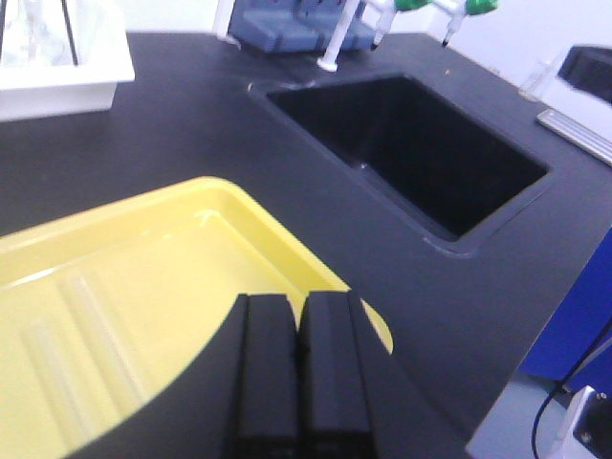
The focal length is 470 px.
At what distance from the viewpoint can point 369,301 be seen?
0.497 meters

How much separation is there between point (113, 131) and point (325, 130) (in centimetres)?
52.4

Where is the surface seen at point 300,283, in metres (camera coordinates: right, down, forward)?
(0.004, 0.074, 0.468)

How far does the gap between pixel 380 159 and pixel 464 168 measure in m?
0.214

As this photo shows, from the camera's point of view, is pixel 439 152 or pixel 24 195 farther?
pixel 439 152

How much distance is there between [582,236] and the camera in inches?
30.87

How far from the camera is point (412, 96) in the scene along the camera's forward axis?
3.644 ft

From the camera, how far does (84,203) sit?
463mm

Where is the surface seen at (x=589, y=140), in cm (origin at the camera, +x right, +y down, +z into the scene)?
(72.6, -17.3, 118.2)

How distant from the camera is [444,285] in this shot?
22.07 inches

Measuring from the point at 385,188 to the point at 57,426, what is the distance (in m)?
0.957

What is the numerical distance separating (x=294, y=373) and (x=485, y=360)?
463 mm

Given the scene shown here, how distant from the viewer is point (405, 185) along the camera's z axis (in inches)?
45.75

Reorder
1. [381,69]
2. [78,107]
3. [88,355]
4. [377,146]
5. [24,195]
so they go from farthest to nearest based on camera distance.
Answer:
[377,146] > [381,69] > [78,107] > [24,195] > [88,355]

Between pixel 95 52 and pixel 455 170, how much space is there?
2.591 feet

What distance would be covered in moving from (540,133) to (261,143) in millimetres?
774

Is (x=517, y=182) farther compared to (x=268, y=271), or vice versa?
(x=517, y=182)

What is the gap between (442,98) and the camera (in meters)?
1.075

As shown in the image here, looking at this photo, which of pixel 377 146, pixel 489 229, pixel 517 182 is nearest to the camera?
pixel 489 229

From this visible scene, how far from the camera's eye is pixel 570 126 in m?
1.216

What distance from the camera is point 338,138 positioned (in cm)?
107.1

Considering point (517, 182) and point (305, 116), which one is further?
point (517, 182)

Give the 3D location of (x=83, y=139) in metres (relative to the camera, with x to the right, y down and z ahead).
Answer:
(-0.242, -0.080, 0.538)
